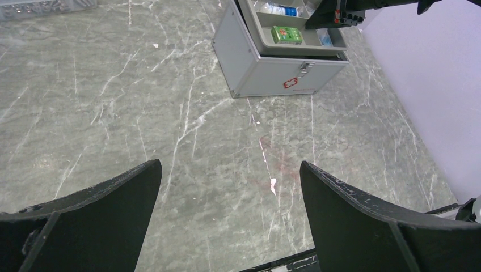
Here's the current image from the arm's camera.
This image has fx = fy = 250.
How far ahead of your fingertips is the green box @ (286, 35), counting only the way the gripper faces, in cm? Looking down the gripper's axis, the fingertips are behind the green box @ (286, 35) by 36.8 cm.
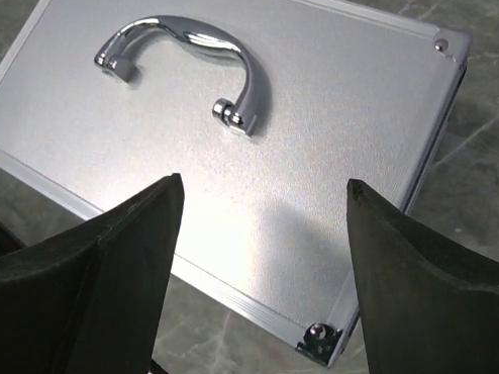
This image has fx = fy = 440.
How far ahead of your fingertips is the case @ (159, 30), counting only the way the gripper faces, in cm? Looking down the gripper's axis, the fingertips are behind the case @ (159, 30) by 12.4 cm.
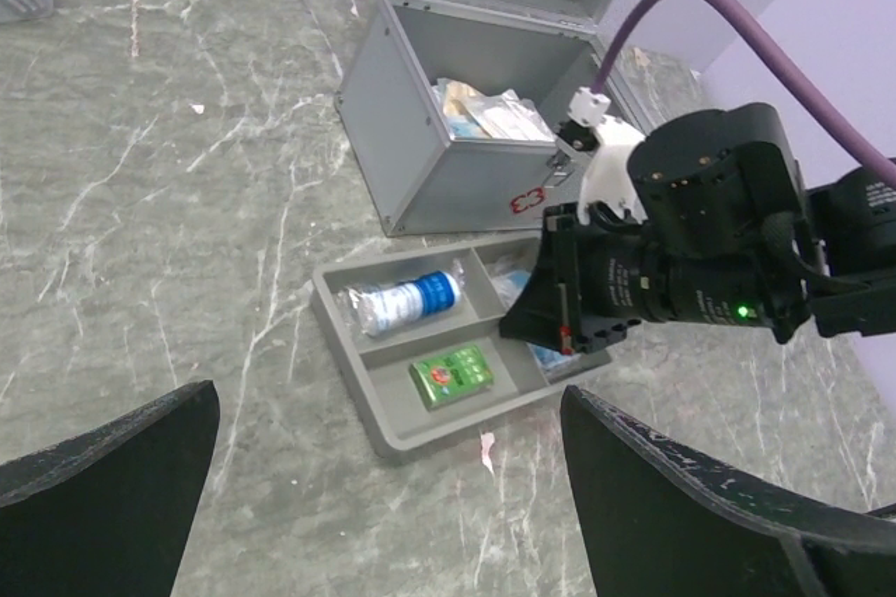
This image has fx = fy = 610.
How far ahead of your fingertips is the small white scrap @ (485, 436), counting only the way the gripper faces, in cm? Looking down the gripper's axis, the fingertips are behind the small white scrap @ (485, 436) by 14.8 cm.
